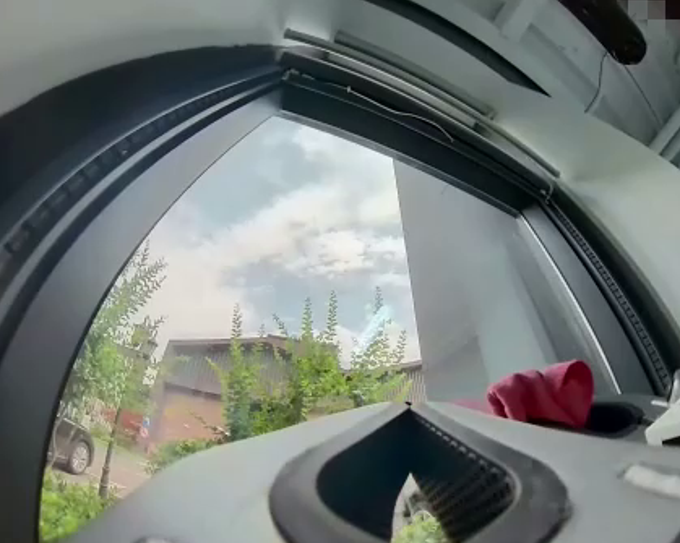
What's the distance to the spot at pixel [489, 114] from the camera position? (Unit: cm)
86 cm
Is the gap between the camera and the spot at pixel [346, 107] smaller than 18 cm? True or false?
false
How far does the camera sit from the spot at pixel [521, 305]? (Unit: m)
0.52 m
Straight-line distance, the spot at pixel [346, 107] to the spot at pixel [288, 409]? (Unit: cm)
220 cm
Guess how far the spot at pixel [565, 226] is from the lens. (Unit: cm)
40 cm
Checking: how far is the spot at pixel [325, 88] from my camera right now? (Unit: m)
0.38 m
